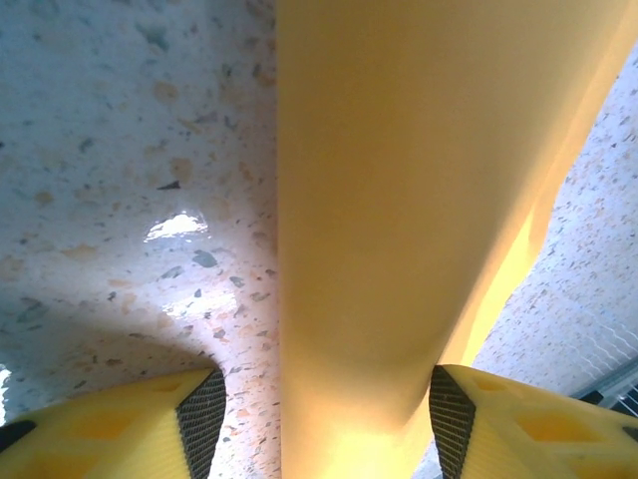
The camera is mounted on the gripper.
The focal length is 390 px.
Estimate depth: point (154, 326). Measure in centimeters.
7.3
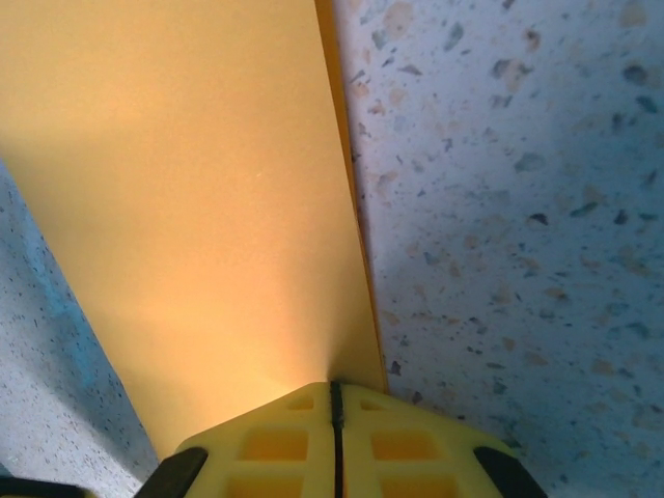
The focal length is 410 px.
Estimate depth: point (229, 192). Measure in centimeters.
8.4
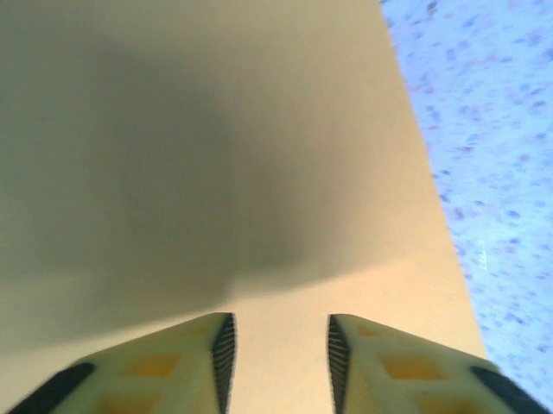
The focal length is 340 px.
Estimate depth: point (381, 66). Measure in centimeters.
9.3
